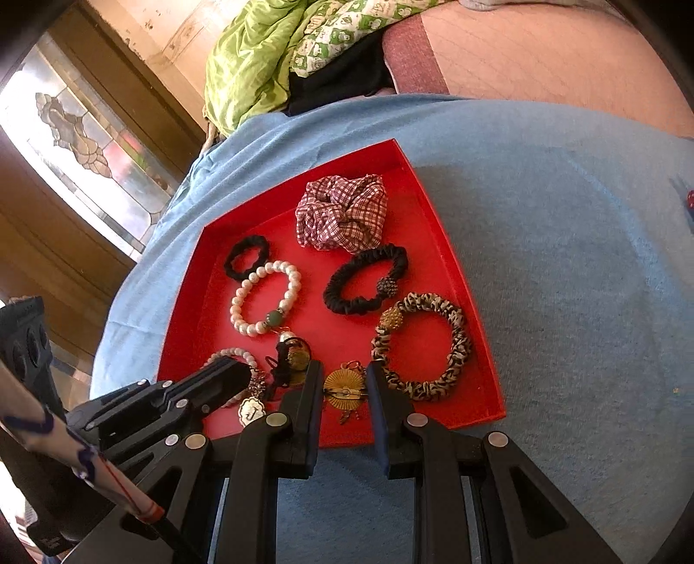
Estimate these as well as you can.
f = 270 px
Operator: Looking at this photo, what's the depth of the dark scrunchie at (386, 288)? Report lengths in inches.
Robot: Approx. 6 inches.
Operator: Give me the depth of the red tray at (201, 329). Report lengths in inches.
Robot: Approx. 9 inches.
